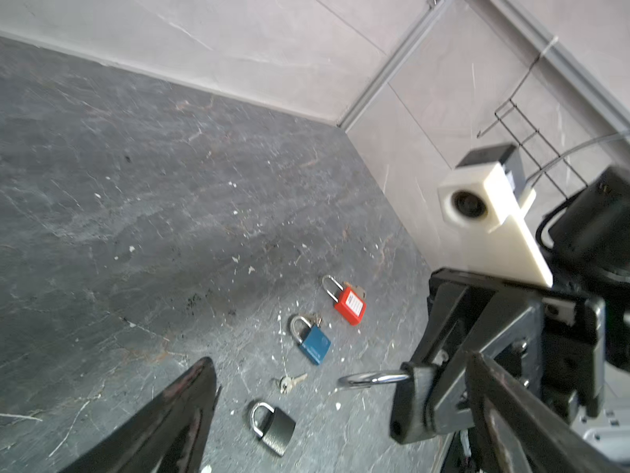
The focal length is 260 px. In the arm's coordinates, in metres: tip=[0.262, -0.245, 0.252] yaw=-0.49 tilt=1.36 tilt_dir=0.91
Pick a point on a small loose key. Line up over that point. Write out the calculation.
Small loose key: pixel (292, 380)
Where the gripper would land: (171, 472)
Offset right in the picture: about 0.099 m
Offset up in the picture: about 0.084 m
Picture right, in the arm's axes = (cos(yaw), sin(yaw)) = (cos(-0.49), sin(-0.49)) = (0.882, -0.471)
Picture up, in the arm's axes = (-sin(yaw), cos(yaw)) = (0.471, 0.882)
Move = offset right * picture right + offset up * picture up = 0.099 * (0.882, -0.471) + 0.084 * (0.471, 0.882) = (0.127, 0.027) m
Goal = tip + move = (0.262, -0.245) + (0.127, 0.027) = (0.389, -0.218) m
Distance to move = sqrt(0.127^2 + 0.027^2) = 0.130 m
Lined up already (within 0.02 m)? 0.130 >= 0.02, so no
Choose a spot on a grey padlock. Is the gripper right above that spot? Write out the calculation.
Grey padlock: pixel (273, 428)
Where the gripper would land: (171, 472)
Offset right in the picture: about 0.079 m
Offset up in the picture: about 0.035 m
Picture right, in the arm's axes = (cos(yaw), sin(yaw)) = (cos(-0.49), sin(-0.49)) = (0.882, -0.471)
Picture up, in the arm's axes = (-sin(yaw), cos(yaw)) = (0.471, 0.882)
Move = offset right * picture right + offset up * picture up = 0.079 * (0.882, -0.471) + 0.035 * (0.471, 0.882) = (0.086, -0.006) m
Goal = tip + move = (0.262, -0.245) + (0.086, -0.006) = (0.348, -0.251) m
Distance to move = sqrt(0.086^2 + (-0.006)^2) = 0.086 m
Lined up (within 0.02 m)? 0.086 >= 0.02, so no
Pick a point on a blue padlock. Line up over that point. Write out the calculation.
Blue padlock: pixel (314, 342)
Where the gripper would land: (171, 472)
Offset right in the picture: about 0.118 m
Offset up in the picture: about 0.127 m
Picture right, in the arm's axes = (cos(yaw), sin(yaw)) = (cos(-0.49), sin(-0.49)) = (0.882, -0.471)
Picture up, in the arm's axes = (-sin(yaw), cos(yaw)) = (0.471, 0.882)
Move = offset right * picture right + offset up * picture up = 0.118 * (0.882, -0.471) + 0.127 * (0.471, 0.882) = (0.164, 0.056) m
Goal = tip + move = (0.262, -0.245) + (0.164, 0.056) = (0.426, -0.189) m
Distance to move = sqrt(0.164^2 + 0.056^2) = 0.173 m
Lined up already (within 0.02 m)? 0.173 >= 0.02, so no
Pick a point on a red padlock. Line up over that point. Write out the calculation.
Red padlock: pixel (349, 302)
Where the gripper would land: (171, 472)
Offset right in the picture: about 0.174 m
Offset up in the picture: about 0.201 m
Picture right, in the arm's axes = (cos(yaw), sin(yaw)) = (cos(-0.49), sin(-0.49)) = (0.882, -0.471)
Picture up, in the arm's axes = (-sin(yaw), cos(yaw)) = (0.471, 0.882)
Move = offset right * picture right + offset up * picture up = 0.174 * (0.882, -0.471) + 0.201 * (0.471, 0.882) = (0.248, 0.095) m
Goal = tip + move = (0.262, -0.245) + (0.248, 0.095) = (0.510, -0.150) m
Distance to move = sqrt(0.248^2 + 0.095^2) = 0.266 m
Lined up already (within 0.02 m)? 0.266 >= 0.02, so no
